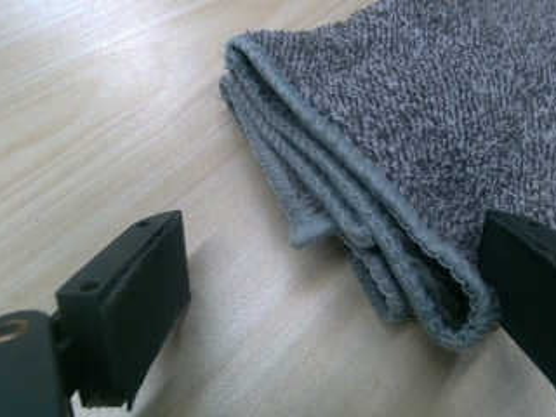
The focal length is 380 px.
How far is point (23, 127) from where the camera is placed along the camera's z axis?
5.22 inches

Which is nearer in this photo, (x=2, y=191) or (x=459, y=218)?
(x=459, y=218)

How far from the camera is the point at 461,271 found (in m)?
0.075

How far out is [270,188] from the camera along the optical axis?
0.122 m

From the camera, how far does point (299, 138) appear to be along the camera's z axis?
0.099 meters

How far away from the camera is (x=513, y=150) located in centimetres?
10.5

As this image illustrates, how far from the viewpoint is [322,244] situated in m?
0.112

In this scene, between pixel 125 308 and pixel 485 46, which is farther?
pixel 485 46

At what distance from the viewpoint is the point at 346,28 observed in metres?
0.122

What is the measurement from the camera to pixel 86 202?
0.118 metres

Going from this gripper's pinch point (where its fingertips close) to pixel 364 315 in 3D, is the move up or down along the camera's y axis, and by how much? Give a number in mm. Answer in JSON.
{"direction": "down", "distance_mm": 21}

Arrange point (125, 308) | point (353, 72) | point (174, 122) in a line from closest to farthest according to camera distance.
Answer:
point (125, 308)
point (353, 72)
point (174, 122)

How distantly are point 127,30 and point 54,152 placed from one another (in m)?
0.065

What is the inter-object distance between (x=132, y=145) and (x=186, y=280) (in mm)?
56

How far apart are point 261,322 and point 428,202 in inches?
2.07

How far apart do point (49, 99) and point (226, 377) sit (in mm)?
116

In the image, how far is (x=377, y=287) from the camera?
0.333ft

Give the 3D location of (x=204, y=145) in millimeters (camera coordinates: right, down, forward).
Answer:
(-25, -22, 130)

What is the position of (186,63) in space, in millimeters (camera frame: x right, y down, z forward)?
(-36, -57, 150)

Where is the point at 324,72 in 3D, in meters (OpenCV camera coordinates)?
(0.014, -0.040, 0.110)

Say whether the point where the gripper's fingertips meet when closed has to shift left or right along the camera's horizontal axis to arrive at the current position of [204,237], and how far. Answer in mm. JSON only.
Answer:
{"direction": "left", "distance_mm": 37}

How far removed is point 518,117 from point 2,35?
19.4 cm

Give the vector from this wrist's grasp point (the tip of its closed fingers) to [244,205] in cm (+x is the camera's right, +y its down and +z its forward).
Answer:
(-2.5, -0.8, 0.5)

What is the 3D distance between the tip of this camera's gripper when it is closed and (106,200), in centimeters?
6.9

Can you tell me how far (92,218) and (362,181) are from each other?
8.1 cm

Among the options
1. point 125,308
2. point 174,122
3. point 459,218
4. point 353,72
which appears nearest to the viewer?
point 125,308

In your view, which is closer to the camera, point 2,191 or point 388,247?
point 388,247
